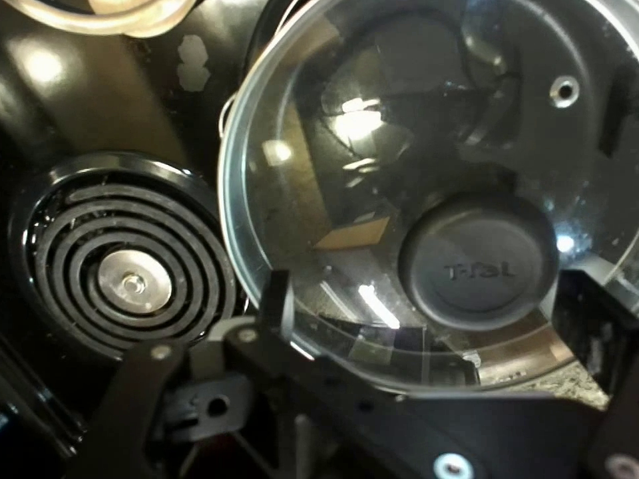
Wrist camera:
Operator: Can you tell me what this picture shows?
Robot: A close view from above of a black stovetop with a coil burner on the left and a large glass lid with a black knob on the right, with dark gripper parts along the bottom.
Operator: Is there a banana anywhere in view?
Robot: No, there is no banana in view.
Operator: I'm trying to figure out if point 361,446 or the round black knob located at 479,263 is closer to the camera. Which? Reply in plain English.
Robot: I'd say point 361,446.
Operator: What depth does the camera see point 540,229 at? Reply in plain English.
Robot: Looks like 15.8 centimetres.
